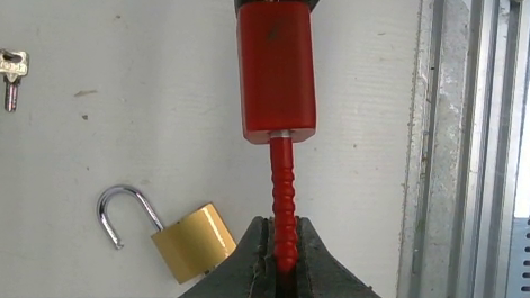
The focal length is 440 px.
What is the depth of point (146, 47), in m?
0.305
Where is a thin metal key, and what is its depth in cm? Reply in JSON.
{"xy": [11, 63], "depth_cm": 29.3}
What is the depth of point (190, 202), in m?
0.314
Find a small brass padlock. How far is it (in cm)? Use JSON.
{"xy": [197, 243], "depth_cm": 30.1}
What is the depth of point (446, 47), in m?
0.330
